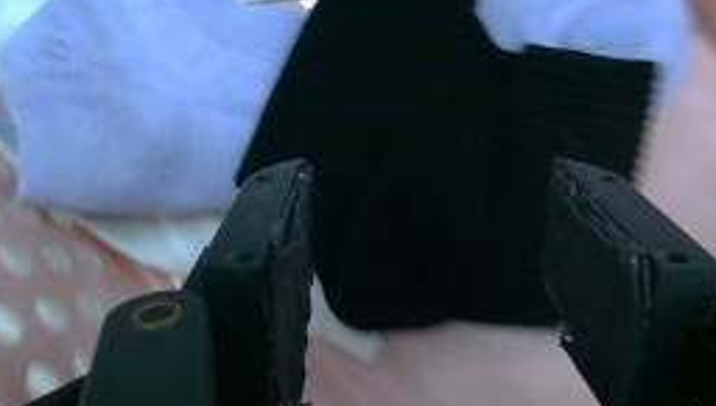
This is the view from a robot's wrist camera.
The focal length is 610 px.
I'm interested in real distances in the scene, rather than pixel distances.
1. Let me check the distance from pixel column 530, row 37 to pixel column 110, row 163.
5.0 inches
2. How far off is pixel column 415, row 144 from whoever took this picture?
6.5 inches
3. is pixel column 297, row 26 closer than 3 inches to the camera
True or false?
false
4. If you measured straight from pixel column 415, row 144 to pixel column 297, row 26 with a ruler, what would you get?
2.1 inches
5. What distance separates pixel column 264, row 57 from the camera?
7.1 inches
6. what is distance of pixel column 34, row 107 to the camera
6.4 inches
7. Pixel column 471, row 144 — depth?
6.4 inches
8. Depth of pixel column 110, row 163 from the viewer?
6.4 inches
